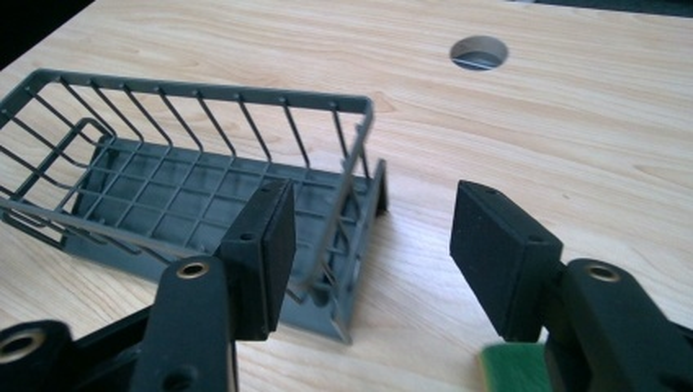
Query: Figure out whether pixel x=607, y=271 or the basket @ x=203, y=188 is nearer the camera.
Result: pixel x=607, y=271
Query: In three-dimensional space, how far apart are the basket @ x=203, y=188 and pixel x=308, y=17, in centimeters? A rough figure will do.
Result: Straight line: 26cm.
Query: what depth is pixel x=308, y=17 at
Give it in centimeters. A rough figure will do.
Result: The camera is 40cm from pixel x=308, y=17.
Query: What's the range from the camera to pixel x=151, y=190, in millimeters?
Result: I'd say 247mm.
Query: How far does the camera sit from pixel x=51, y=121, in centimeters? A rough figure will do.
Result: I'd estimate 38cm.
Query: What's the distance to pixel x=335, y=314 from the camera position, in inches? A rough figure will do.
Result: Maybe 7in.
